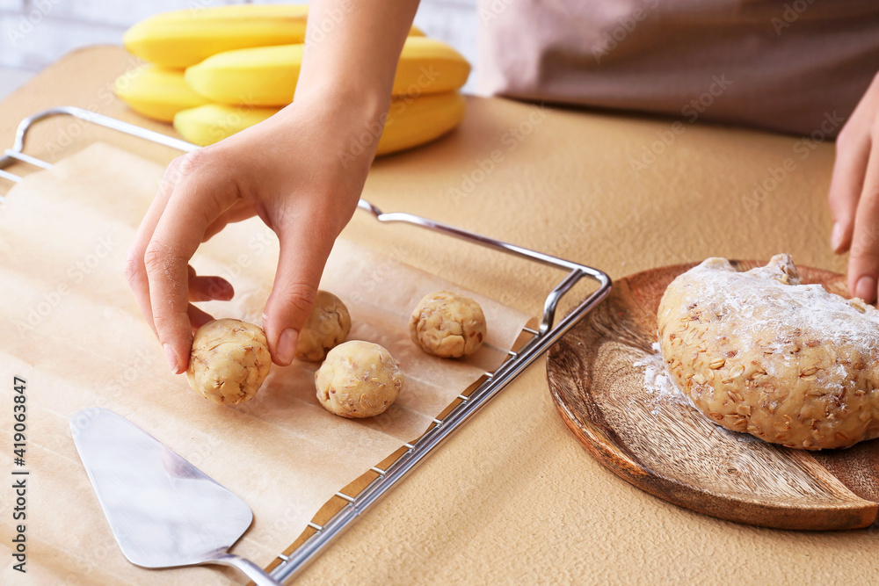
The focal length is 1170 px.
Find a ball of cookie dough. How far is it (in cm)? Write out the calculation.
Position in the image: (359, 379)
Edges: (317, 387), (402, 372)
Size in the image = √((402 − 317)² + (387 − 372)²) = 86 px
Physical size ≈ 3.5 cm
Distance from the camera = focal length × physical size ÷ size in the image = 1170 × 3.5 ÷ 86 = 47.6 cm
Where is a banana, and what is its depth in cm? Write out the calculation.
Position in the image: (393, 136)
Edges: (174, 126), (461, 118)
Size in the image = √((461 − 174)² + (126 − 118)²) = 287 px
Physical size ≈ 17.4 cm
Distance from the camera = focal length × physical size ÷ size in the image = 1170 × 17.4 ÷ 287 = 70.9 cm
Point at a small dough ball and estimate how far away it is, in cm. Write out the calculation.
Position in the image: (228, 361)
Edges: (211, 400), (245, 321)
Size in the image = √((245 − 211)² + (400 − 321)²) = 86 px
Physical size ≈ 3.5 cm
Distance from the camera = focal length × physical size ÷ size in the image = 1170 × 3.5 ÷ 86 = 47.6 cm
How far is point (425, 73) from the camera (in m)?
0.705
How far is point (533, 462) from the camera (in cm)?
47.4
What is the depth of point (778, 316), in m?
0.476
